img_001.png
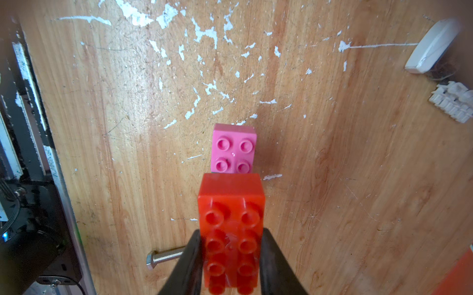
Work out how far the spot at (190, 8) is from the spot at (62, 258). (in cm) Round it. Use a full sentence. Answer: A string stretched from the spot at (190, 8) to the spot at (62, 258) would measure 38 cm.
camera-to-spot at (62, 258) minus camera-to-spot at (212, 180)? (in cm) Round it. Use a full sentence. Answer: The depth of the spot at (62, 258) exceeds that of the spot at (212, 180) by 16 cm.
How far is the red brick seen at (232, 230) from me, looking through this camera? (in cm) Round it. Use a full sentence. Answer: The camera sees the red brick seen at (232, 230) at a depth of 8 cm.
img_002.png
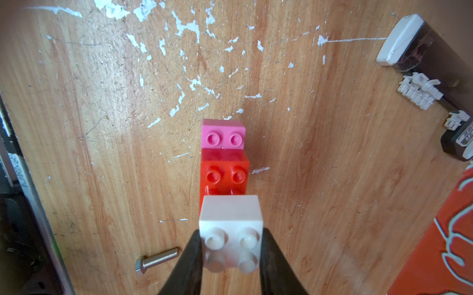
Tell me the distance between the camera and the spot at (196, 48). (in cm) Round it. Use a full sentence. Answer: The spot at (196, 48) has a depth from the camera of 18 cm.
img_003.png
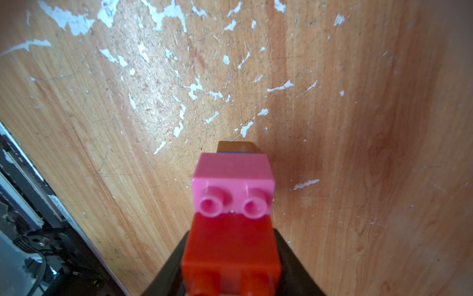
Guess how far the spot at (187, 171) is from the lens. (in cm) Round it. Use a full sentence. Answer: The image puts the spot at (187, 171) at a depth of 18 cm.
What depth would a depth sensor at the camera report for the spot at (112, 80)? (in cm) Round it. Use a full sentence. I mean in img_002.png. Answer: The camera sees the spot at (112, 80) at a depth of 18 cm.
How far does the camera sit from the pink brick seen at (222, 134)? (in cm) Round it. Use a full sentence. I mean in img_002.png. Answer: The pink brick seen at (222, 134) has a depth from the camera of 12 cm.
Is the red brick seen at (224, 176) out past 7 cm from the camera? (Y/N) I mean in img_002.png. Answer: Y.
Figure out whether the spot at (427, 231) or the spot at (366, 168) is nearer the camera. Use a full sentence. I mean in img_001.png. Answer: Comparing the spot at (366, 168) with the spot at (427, 231), the nearer to the camera is the spot at (366, 168).
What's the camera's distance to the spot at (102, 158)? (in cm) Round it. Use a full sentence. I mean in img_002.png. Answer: The camera depth at the spot at (102, 158) is 21 cm.
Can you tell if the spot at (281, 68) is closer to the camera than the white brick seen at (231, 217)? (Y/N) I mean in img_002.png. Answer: N.
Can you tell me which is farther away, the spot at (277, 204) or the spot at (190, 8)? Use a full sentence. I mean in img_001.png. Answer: From the camera's viewpoint, the farther of the spot at (277, 204) and the spot at (190, 8) is the spot at (277, 204).
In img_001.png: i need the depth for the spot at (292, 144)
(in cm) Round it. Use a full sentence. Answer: The range from the camera to the spot at (292, 144) is 23 cm.
